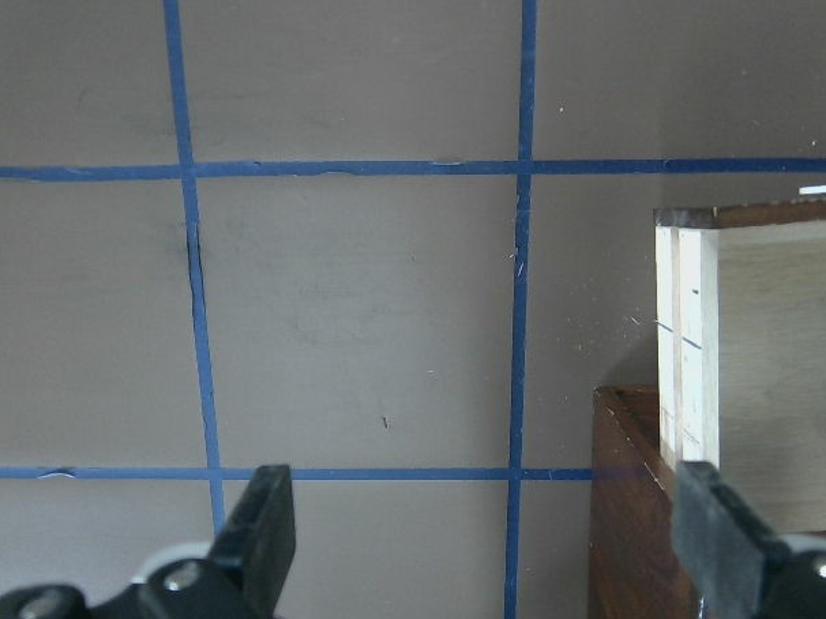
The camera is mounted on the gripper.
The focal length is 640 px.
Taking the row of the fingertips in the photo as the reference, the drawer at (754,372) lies above it.
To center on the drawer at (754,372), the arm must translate right.
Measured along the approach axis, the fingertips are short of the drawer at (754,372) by 7 in.
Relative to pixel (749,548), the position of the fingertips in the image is higher.
